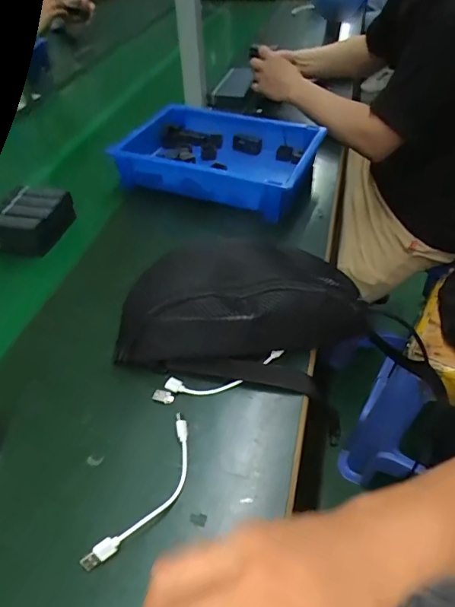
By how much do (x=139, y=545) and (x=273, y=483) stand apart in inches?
4.78

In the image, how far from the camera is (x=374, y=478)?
1009 mm

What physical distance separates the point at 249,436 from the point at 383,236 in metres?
0.662

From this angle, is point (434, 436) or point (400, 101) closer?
point (400, 101)

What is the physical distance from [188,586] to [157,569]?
2.6cm

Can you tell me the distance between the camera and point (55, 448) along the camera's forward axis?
16.35 inches

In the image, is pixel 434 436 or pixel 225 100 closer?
pixel 434 436

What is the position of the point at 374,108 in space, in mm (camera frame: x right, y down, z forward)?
(262, -347, 763)

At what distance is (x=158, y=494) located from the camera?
1.225 ft

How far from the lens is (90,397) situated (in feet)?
1.504

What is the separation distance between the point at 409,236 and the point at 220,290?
0.624m

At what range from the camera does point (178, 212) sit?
2.091 feet

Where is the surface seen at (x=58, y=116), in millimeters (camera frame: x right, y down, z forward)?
(-646, -713, 1639)

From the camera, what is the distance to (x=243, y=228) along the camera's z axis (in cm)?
59.4

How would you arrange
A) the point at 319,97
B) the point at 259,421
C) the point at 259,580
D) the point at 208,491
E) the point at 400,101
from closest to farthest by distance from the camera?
1. the point at 259,580
2. the point at 208,491
3. the point at 259,421
4. the point at 400,101
5. the point at 319,97

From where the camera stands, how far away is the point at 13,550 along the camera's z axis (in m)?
0.344

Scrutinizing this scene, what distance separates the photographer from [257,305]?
43.5 cm

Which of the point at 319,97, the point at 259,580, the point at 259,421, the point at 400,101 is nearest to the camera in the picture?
the point at 259,580

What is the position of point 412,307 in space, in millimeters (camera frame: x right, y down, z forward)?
(580, 13, 1348)

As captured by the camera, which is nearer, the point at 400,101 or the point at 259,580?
the point at 259,580

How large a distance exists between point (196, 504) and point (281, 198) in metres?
0.430

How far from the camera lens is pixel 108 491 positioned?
0.380 meters

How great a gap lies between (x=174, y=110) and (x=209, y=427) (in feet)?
1.921
